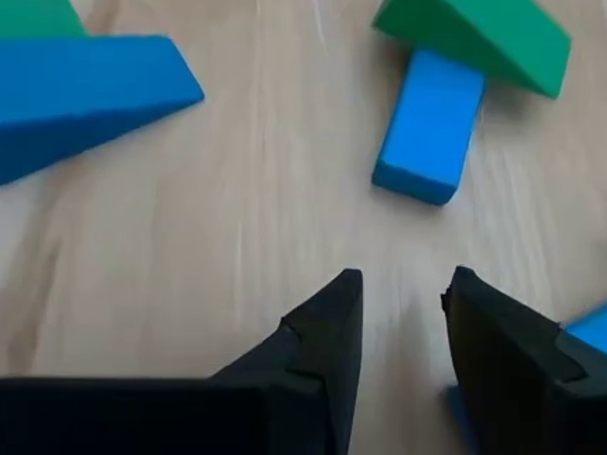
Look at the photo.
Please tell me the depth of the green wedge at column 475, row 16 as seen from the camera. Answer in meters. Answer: It's 0.132 meters away.
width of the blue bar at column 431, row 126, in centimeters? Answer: The blue bar at column 431, row 126: about 2.4 centimeters.
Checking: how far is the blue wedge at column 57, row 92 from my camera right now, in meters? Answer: That's 0.121 meters.
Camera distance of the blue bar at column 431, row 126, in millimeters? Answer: Around 135 millimeters.
